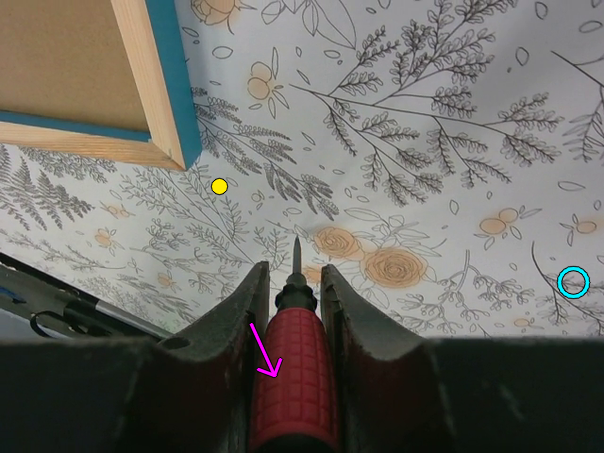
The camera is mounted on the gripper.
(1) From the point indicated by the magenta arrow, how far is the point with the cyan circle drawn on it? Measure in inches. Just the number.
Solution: 8.0
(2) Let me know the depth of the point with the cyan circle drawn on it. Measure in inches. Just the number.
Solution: 8.3
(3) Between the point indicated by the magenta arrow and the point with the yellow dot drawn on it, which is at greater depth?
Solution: point with the yellow dot drawn on it
